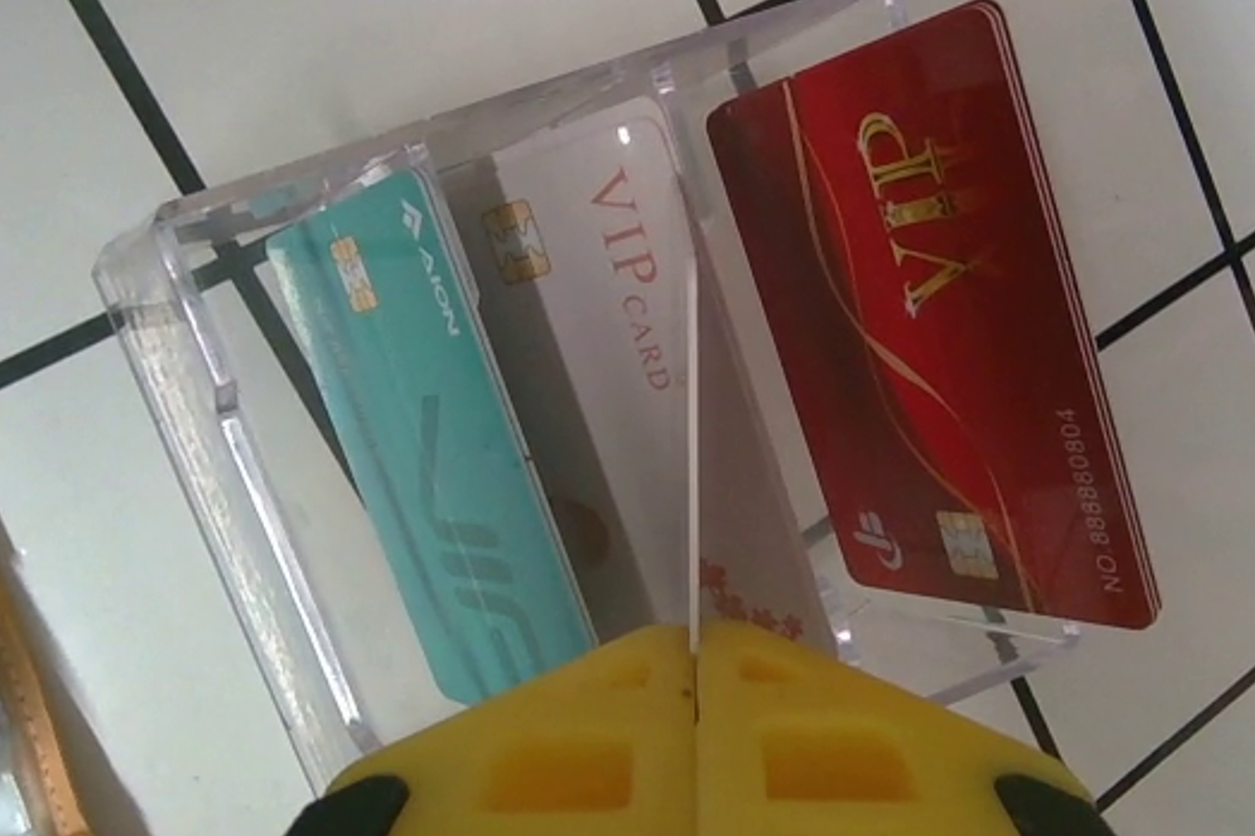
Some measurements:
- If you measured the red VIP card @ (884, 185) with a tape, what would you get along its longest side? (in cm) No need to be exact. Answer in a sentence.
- I'd say 8 centimeters.
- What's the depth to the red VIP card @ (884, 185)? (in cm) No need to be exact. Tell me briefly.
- Approximately 13 centimeters.
